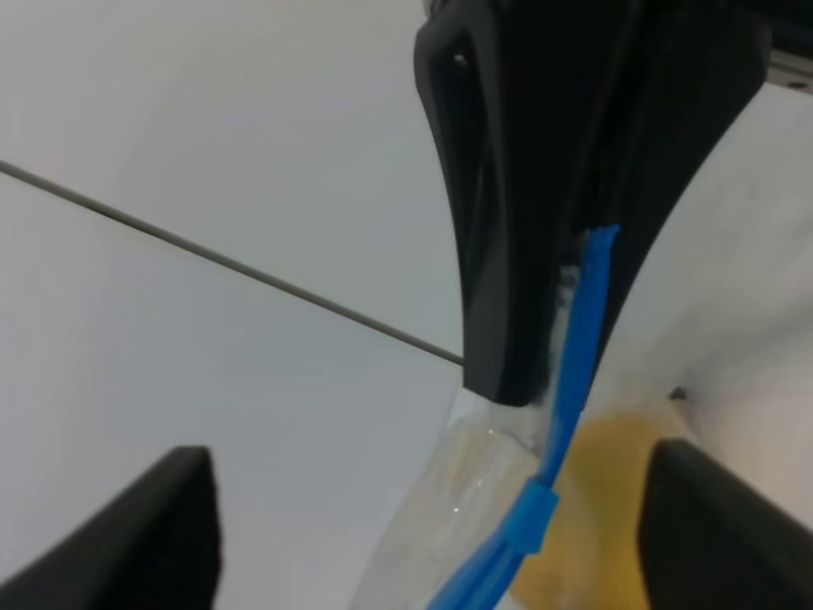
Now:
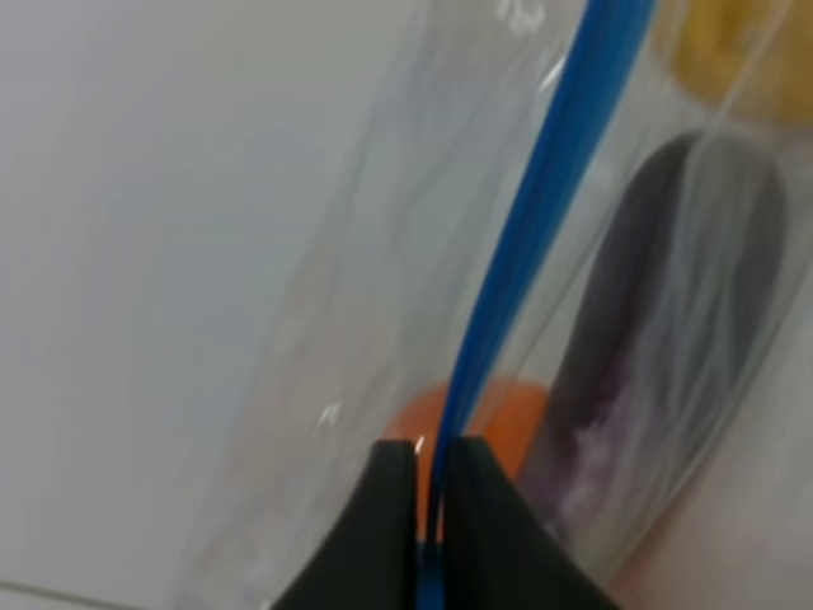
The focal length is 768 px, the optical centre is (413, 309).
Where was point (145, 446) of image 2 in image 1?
out of view
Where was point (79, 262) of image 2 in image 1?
out of view
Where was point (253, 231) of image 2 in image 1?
out of view
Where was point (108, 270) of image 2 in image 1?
out of view
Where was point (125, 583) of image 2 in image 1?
out of view
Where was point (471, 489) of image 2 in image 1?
on the gripper
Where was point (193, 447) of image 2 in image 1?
out of view
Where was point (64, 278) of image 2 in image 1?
out of view
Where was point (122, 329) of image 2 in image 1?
out of view
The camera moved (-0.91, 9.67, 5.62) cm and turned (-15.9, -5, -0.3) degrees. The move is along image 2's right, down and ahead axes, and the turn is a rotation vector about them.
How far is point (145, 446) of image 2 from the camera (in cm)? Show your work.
In image 1: out of view, so can't triangulate
Estimated depth ≈ 37.6 cm
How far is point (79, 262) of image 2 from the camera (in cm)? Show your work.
In image 1: out of view, so can't triangulate
Estimated depth ≈ 37.8 cm
